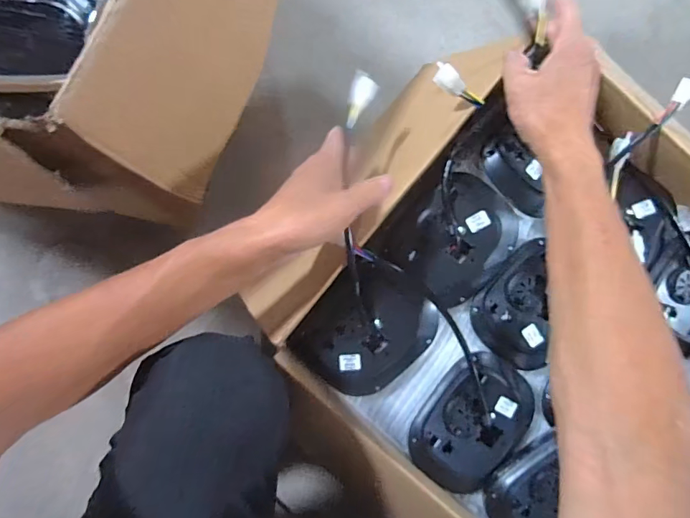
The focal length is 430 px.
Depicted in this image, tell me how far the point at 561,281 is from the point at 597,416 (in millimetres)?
102

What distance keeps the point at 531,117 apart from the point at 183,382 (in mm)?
354

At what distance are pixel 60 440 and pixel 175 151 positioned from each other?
0.693 meters

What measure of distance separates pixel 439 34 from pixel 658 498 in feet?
2.700

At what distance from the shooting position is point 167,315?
1.116 feet

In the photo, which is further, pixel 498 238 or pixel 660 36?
pixel 660 36

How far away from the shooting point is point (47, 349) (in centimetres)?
29.7

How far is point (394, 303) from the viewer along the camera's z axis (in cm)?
44.1

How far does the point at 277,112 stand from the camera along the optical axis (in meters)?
0.833

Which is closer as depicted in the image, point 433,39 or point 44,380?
point 44,380

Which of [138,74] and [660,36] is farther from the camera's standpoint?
[660,36]

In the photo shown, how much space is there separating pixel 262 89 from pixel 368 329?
56.0 centimetres

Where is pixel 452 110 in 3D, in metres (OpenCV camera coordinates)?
(0.115, -0.160, 0.463)

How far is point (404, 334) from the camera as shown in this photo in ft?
1.442

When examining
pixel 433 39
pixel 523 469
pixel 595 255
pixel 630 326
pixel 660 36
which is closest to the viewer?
pixel 630 326

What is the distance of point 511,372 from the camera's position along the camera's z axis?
18.21 inches

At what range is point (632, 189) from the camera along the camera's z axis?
1.619ft

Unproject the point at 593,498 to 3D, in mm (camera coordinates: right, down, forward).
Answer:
(152, 146, 264)

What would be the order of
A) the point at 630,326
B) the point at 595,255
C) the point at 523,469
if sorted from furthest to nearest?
1. the point at 523,469
2. the point at 595,255
3. the point at 630,326

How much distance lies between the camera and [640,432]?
10.54 inches

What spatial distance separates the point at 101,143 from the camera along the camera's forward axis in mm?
333

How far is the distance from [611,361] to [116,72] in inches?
15.86

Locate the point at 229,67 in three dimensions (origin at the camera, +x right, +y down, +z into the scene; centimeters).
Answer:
(-12.1, -20.1, 45.3)
